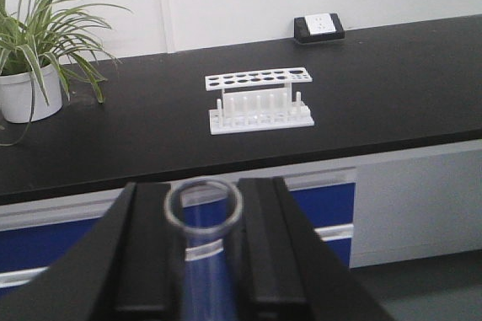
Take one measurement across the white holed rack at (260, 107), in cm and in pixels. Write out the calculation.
Actual size ~ 12.7 cm
Edges: (257, 71), (263, 128)
Size in pixels = sqrt((263 - 257)**2 + (128 - 71)**2) = 57 px
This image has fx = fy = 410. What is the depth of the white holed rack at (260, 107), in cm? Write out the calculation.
Depth = focal length * actual size / size in pixels = 410 * 12.7 / 57 = 91.4 cm
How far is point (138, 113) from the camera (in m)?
0.986
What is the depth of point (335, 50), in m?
1.265
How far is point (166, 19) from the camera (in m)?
1.359
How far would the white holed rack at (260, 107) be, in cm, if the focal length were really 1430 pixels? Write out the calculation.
Depth = focal length * actual size / size in pixels = 1430 * 12.7 / 57 = 318.6 cm
